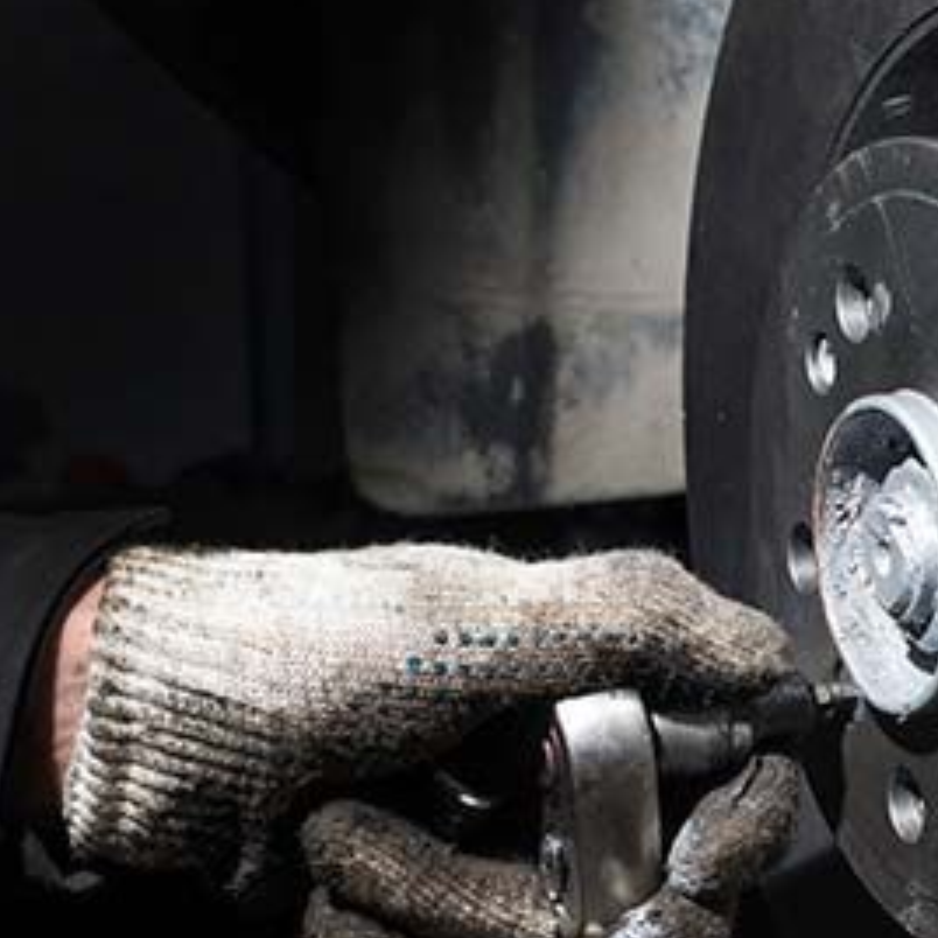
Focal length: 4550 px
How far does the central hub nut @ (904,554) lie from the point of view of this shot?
91.7 cm.

